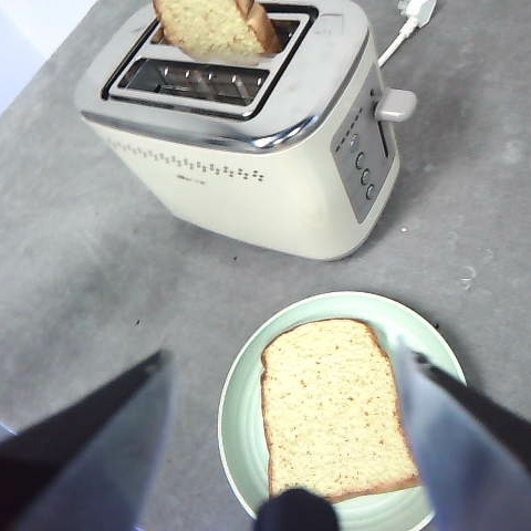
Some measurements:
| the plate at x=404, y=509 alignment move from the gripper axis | Right 0.082 metres, then down 0.218 metres |
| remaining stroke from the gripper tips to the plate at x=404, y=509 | 0.152 metres |
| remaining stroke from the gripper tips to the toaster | 0.233 metres |
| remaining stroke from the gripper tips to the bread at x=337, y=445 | 0.186 metres |
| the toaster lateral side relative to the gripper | Left |
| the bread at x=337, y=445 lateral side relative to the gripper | Right |
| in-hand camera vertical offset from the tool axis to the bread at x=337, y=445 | Down 0.191 metres |
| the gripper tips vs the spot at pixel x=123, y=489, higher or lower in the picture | Higher |
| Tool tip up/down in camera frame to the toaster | Up |
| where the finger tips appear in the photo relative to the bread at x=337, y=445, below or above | Above |
